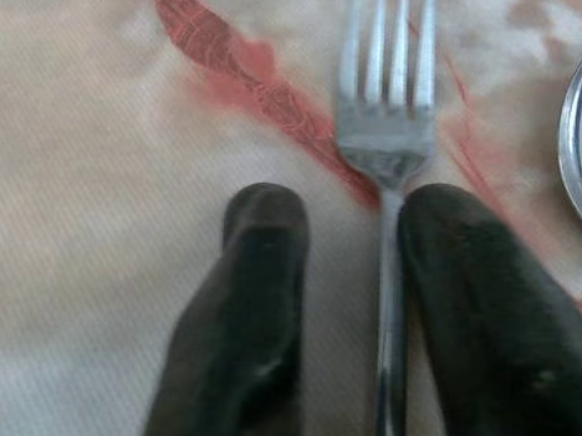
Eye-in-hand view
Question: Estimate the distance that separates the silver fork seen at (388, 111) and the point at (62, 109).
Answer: 7.8 cm

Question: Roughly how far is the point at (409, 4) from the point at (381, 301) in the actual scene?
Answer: 8.7 cm

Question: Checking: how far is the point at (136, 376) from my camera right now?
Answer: 9.0 cm

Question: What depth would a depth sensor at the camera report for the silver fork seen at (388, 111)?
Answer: 12.0 cm

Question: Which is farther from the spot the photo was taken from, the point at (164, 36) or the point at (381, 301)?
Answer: The point at (164, 36)

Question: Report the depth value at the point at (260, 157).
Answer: 11.4 cm

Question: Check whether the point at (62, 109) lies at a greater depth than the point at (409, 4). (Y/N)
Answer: N

